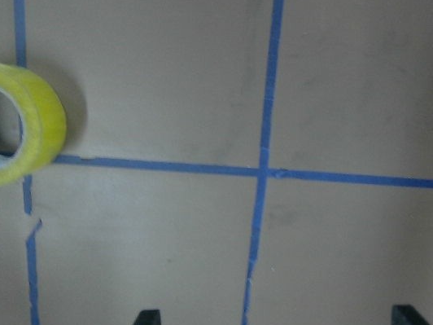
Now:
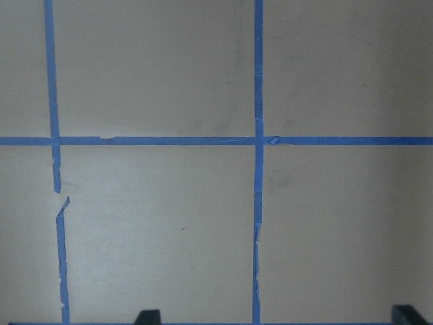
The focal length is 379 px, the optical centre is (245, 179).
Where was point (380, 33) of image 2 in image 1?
[416, 60]
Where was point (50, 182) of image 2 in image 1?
[20, 203]
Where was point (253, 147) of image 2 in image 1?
[255, 178]
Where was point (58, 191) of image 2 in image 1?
[29, 213]
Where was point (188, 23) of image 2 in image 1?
[189, 28]
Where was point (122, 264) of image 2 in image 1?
[100, 293]
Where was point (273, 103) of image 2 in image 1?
[283, 132]
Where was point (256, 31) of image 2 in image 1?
[271, 45]
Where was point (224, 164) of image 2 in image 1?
[220, 195]
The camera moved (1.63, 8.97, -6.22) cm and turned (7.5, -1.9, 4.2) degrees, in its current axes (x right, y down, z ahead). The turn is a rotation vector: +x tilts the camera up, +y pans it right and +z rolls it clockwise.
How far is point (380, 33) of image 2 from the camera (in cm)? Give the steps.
Match in image 1: (416, 60)
Lens distortion: small
Corrected for the turn = (416, 60) rotated by (-7.5, 1.9, -4.2) degrees = (418, 99)
Shift in y = 99 - 33 = 66 px
Pixels from centre = 99 - 179 = -80 px
Depth = (focal length * move down - pixels from centre * move ahead) / shift = (379 * 8.97 - (-80) * (-6.22)) / 66 = (3399.63 - 497.6) / 66 = 2902.03 / 66 = 44.0 cm
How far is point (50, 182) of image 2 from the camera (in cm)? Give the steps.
Match in image 1: (20, 203)
Lens distortion: small
Corrected for the turn = (20, 203) rotated by (-7.5, 1.9, -4.2) degrees = (37, 269)
Shift in y = 269 - 182 = 87 px
Pixels from centre = 269 - 179 = 90 px
Depth = (focal length * move down - pixels from centre * move ahead) / shift = (379 * 8.97 - 90 * (-6.22)) / 87 = (3399.63 - (-559.8)) / 87 = 3959.43 / 87 = 45.5 cm
